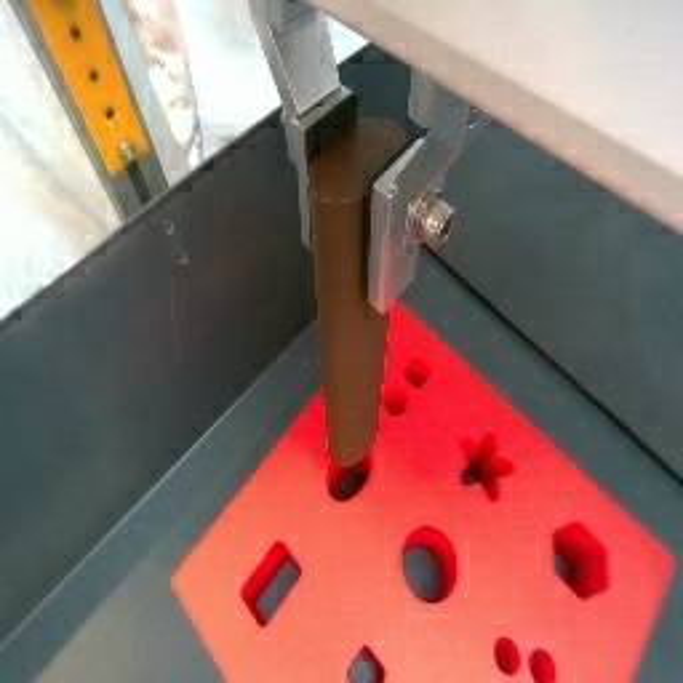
**Question:** What distance is pixel (41, 422) from the camera at in inches? Return JSON.
**Answer:** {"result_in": 10.4}

**Question:** Tell me: pixel (134, 412) or pixel (289, 52), which is nearer the camera? Return JSON.
**Answer:** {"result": "pixel (289, 52)"}

**Question:** Pixel (372, 132) is how far from the camera in inches? Return JSON.
**Answer:** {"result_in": 4.9}

